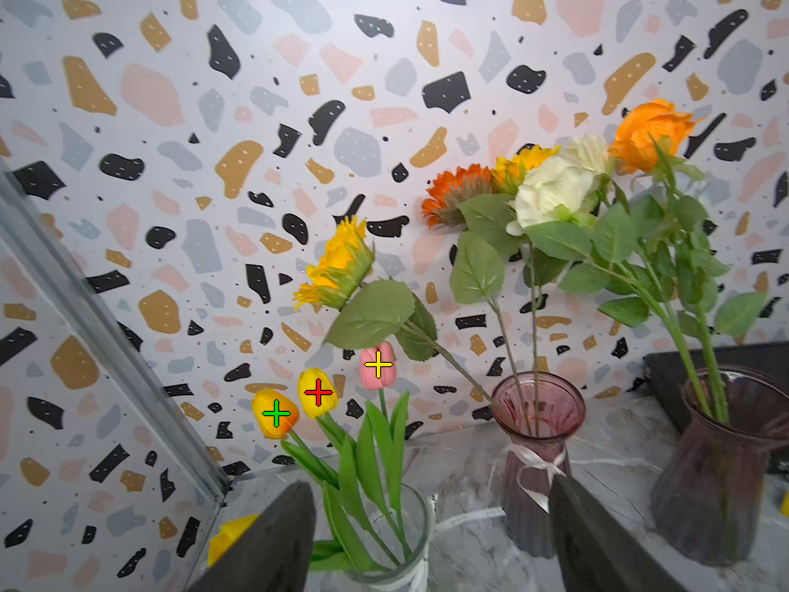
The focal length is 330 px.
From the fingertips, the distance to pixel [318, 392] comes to 9.3 inches.
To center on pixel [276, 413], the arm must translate left.
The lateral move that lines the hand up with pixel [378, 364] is 2.0 inches left.
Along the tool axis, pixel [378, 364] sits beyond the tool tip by 7.5 inches.
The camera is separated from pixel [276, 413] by 11.7 inches.
